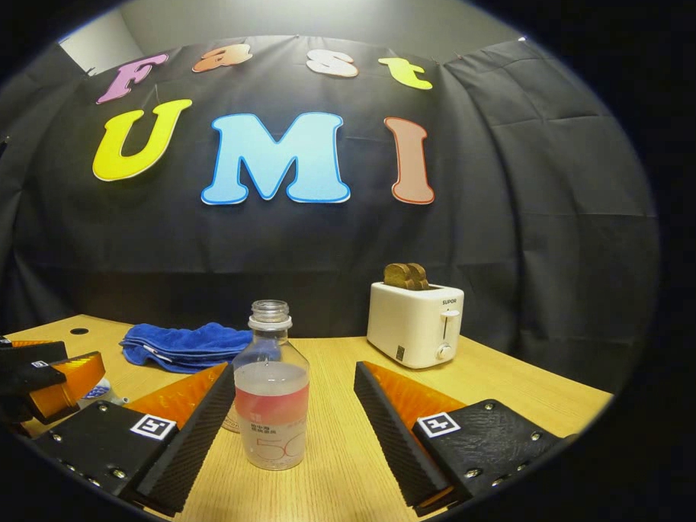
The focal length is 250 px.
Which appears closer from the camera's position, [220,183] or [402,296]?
[402,296]

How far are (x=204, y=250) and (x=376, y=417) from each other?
0.55 m

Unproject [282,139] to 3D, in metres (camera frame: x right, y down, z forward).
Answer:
(-0.152, -0.356, 0.548)

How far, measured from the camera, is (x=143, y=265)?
18.51 inches

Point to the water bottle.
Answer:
(270, 393)

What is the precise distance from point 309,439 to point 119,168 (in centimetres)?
86.0

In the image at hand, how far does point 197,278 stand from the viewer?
0.51 metres

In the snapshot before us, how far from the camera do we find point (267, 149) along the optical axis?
538 mm

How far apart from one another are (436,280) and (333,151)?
466mm

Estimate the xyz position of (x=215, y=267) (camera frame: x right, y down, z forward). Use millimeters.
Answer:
(-307, 16, 515)

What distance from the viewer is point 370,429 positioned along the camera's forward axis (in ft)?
0.75

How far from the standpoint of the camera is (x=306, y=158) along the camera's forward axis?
22.05 inches

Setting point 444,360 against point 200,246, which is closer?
point 444,360

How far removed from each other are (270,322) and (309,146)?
55.6cm

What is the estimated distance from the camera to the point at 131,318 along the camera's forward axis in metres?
0.46

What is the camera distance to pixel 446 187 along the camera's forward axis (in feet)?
2.15

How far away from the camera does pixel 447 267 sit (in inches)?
25.56

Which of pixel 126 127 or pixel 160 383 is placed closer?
pixel 160 383
